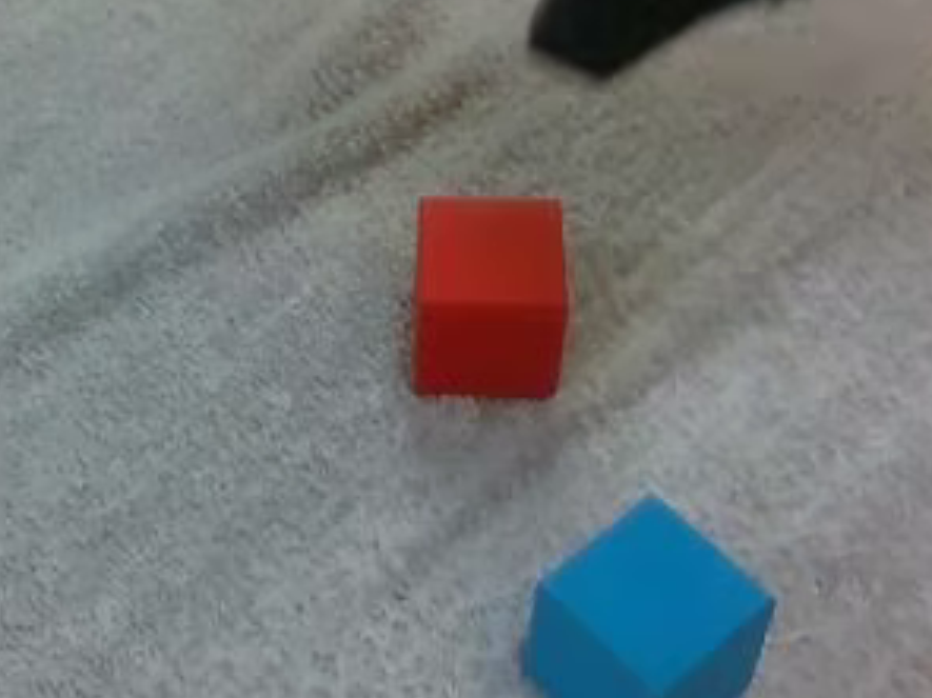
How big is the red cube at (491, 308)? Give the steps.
True size ≈ 5.8 cm
Edges: (491, 197), (491, 399)
Size in pixels = 399 − 197 = 202 px
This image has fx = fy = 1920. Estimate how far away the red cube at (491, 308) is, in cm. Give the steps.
Distance from the camera = focal length × true size / size in pixels = 1920 × 5.8 / 202 = 55.1 cm
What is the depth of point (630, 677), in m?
0.45
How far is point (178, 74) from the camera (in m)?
0.66
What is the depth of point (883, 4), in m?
0.70
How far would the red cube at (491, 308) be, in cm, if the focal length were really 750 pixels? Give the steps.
Distance from the camera = focal length × true size / size in pixels = 750 × 5.8 / 202 = 21.5 cm
